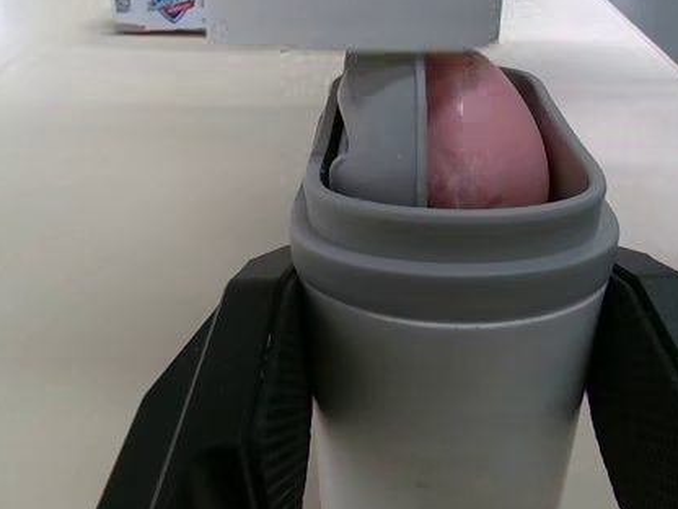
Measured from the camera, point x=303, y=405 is 8.2cm away.
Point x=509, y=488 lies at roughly 8.5cm from the camera.
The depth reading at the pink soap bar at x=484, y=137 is 7.4cm.
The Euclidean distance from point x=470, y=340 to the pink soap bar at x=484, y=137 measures 2.4cm.
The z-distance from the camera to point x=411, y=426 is 7.9cm.
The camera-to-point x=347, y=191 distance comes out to 7.7cm.
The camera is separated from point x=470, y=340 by 7.1cm.
